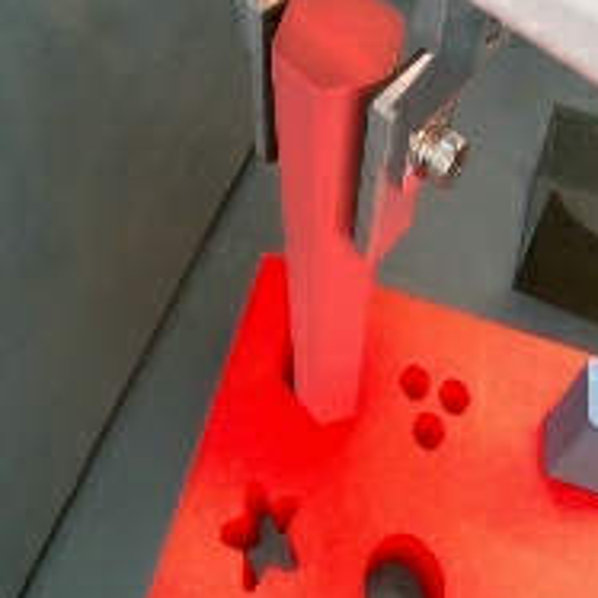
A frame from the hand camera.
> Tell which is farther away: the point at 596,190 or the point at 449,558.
The point at 596,190
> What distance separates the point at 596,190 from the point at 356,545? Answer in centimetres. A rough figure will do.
27 centimeters
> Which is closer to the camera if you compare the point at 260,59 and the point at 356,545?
The point at 260,59
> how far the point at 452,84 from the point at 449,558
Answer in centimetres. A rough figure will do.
18 centimeters
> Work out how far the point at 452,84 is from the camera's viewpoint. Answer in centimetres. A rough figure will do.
10 centimeters
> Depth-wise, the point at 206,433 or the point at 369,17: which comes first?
The point at 369,17
